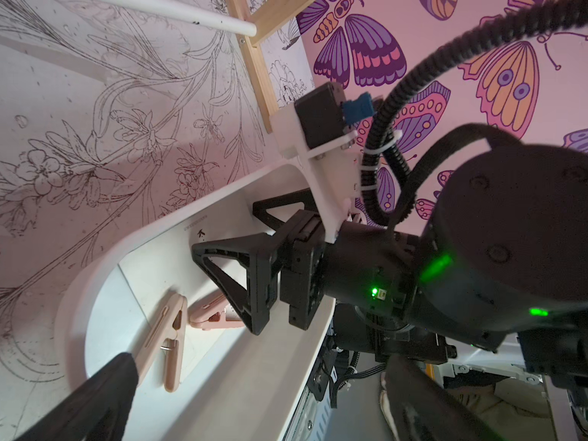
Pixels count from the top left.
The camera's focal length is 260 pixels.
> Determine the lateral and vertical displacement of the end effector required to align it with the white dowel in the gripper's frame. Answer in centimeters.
4.7 cm left, then 14.3 cm up
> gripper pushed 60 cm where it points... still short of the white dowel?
no
